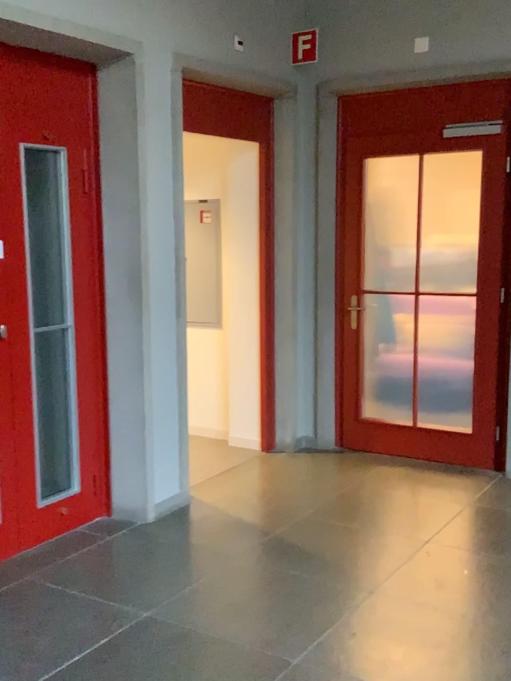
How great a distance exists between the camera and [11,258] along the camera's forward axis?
12.7 ft

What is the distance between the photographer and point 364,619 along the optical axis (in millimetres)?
3363

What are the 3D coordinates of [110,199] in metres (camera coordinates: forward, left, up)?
(4.24, 0.73, 0.71)

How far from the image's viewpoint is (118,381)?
4.41 metres

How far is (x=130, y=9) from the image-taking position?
13.6 ft

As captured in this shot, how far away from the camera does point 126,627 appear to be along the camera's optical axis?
3.26 m

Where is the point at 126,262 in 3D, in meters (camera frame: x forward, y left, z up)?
(4.34, 0.67, 0.40)

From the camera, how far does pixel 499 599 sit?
3.55 meters

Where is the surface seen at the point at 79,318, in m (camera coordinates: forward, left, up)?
(4.35, 0.92, 0.11)

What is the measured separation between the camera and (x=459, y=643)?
317 centimetres

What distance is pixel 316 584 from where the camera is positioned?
12.1 ft

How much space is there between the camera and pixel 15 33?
11.7ft

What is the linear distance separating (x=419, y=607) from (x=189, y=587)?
969mm
